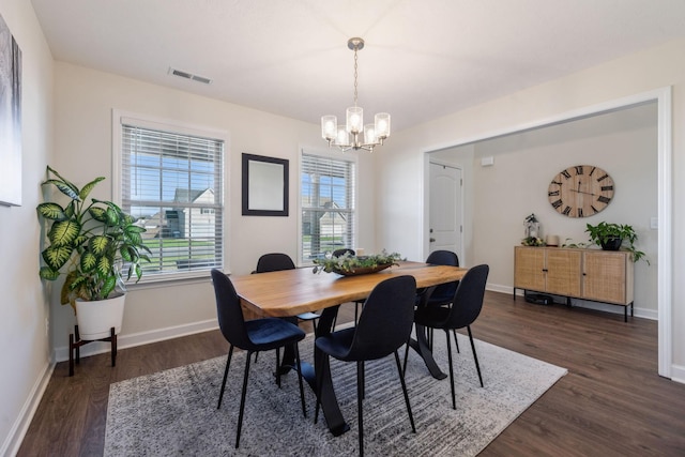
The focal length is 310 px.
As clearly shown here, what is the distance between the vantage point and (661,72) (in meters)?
2.51

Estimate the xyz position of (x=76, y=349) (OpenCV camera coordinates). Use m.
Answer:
(-2.29, 1.04, 2.70)

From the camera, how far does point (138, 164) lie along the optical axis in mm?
3178

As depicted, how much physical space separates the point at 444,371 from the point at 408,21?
2653 millimetres

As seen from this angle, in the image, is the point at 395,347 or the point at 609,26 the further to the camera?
the point at 609,26

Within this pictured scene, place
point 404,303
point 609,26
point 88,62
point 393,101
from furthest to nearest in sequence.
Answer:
1. point 393,101
2. point 88,62
3. point 609,26
4. point 404,303

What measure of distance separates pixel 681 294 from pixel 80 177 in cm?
510

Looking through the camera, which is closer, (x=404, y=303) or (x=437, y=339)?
(x=404, y=303)

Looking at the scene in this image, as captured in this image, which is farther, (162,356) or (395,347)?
(162,356)

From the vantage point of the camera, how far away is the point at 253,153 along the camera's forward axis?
3.89m

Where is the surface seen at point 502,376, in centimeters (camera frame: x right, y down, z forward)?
(124, 114, 243)

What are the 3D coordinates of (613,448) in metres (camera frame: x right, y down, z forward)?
(1.43, 1.16, 1.66)

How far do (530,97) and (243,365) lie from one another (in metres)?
3.84

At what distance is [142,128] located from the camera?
3180mm

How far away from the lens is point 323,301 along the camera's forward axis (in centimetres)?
163

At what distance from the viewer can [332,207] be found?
15.4ft

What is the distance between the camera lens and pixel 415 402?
207cm

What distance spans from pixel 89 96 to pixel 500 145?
5680 millimetres

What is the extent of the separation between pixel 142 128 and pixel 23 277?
1797 millimetres

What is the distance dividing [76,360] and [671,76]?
5380 millimetres

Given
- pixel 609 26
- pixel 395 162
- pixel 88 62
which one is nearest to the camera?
pixel 609 26

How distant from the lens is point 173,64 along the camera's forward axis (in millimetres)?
2826

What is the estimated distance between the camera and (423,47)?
2.54 meters
